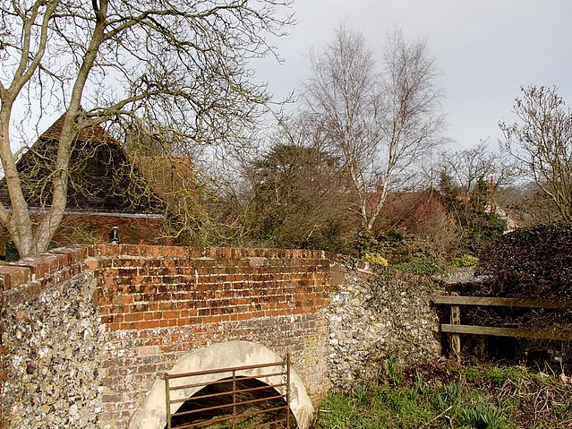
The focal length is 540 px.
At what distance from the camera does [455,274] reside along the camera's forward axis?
1481cm

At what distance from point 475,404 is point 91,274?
534 cm

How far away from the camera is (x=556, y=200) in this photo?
40.3 ft

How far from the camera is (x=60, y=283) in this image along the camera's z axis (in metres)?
4.75

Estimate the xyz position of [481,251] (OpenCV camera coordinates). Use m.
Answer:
(3.55, 0.67, 10.07)

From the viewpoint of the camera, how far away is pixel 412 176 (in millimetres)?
23182

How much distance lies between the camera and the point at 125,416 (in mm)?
5461

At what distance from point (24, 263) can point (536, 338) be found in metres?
7.43

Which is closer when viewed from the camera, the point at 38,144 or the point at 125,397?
the point at 125,397

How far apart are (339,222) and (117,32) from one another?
8184mm

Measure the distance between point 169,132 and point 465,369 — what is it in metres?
6.93

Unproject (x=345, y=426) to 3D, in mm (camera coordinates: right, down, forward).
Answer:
(835, 3012, 7640)

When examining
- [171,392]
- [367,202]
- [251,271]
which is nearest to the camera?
[171,392]

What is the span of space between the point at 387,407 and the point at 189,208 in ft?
16.0

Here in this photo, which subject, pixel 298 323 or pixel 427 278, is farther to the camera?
pixel 427 278

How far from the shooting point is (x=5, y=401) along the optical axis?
12.9 feet

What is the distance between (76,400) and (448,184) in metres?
22.6

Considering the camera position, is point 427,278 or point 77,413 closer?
point 77,413

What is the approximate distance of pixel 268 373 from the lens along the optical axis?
24.0 feet

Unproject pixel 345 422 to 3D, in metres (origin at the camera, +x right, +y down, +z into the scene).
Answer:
(0.85, 2.99, 7.74)

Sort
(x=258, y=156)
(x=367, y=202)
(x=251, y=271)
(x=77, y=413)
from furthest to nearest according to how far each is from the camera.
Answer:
(x=367, y=202)
(x=258, y=156)
(x=251, y=271)
(x=77, y=413)

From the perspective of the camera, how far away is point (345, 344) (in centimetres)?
862

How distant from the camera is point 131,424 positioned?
550cm
